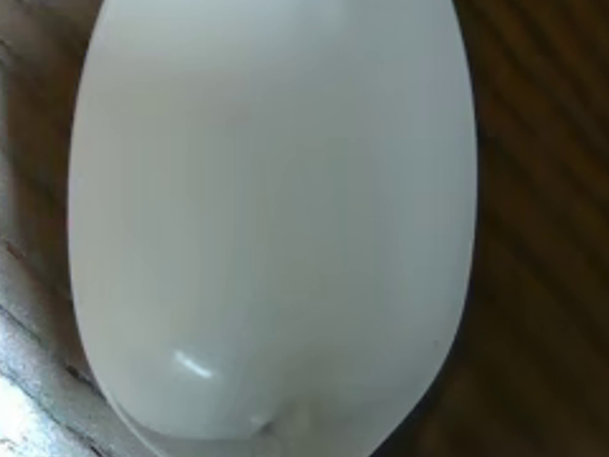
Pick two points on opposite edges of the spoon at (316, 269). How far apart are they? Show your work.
True size: about 3.8 cm
Endpoints: (69, 269), (468, 269)
Size in the image = 468 - 69 = 399 px
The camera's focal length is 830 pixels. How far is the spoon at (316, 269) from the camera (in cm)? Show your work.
Distance from the camera = focal length * true size / size in the image = 830 * 3.8 / 399 = 7.9 cm
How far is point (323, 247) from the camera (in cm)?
7.8
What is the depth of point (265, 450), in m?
0.09
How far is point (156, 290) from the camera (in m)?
0.08
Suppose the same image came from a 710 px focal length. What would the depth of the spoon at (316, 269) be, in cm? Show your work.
Distance from the camera = focal length * true size / size in the image = 710 * 3.8 / 399 = 6.8 cm
